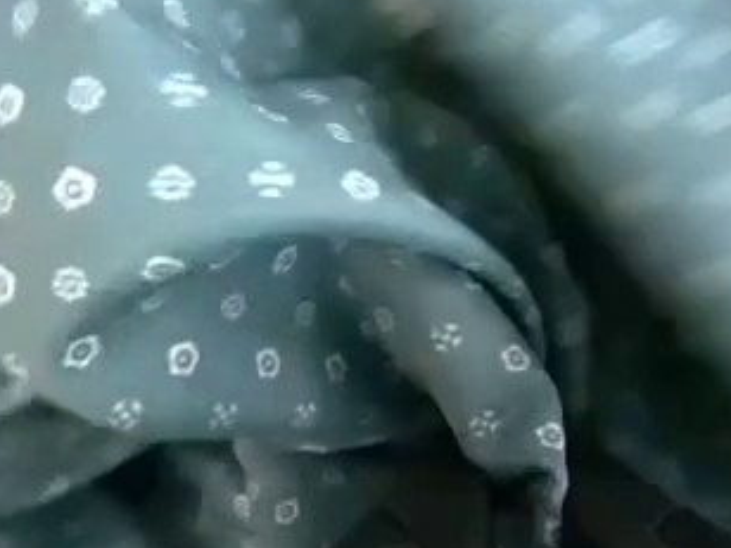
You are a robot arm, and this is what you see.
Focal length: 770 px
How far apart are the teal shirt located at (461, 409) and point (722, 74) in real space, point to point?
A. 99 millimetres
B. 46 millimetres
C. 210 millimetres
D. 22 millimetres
B
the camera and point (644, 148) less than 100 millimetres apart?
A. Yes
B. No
A
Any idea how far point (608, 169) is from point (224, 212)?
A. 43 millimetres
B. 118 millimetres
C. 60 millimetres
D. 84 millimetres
A
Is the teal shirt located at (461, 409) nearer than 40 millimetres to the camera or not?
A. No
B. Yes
A
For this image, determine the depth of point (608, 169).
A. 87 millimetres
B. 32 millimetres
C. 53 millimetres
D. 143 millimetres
A
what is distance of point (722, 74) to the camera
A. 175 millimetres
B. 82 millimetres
B
